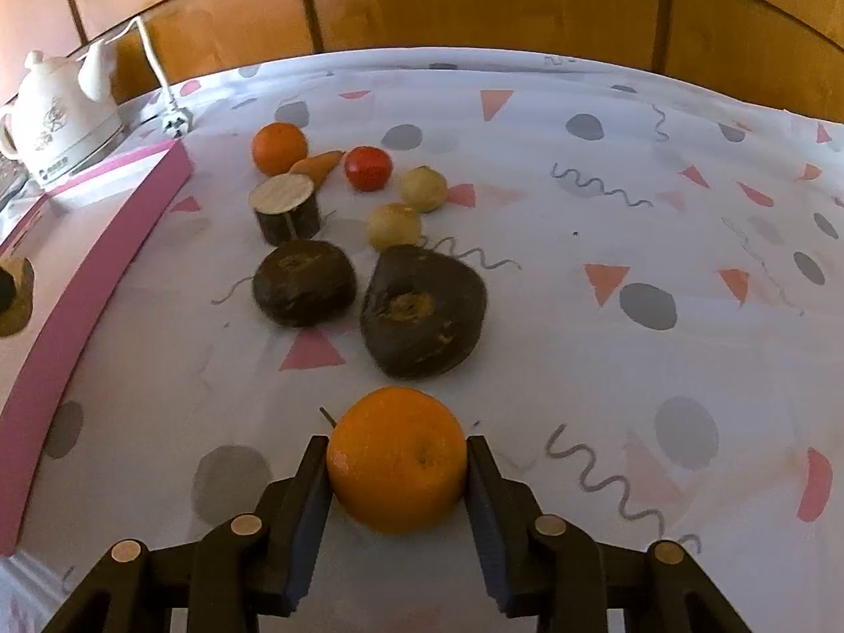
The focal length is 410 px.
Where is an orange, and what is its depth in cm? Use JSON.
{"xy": [396, 451], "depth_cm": 9.9}
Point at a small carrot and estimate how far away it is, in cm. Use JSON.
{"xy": [318, 167], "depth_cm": 24.0}
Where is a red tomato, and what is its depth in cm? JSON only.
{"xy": [366, 165], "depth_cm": 22.4}
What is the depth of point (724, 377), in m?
0.133
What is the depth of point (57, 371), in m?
0.150
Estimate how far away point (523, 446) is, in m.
0.130
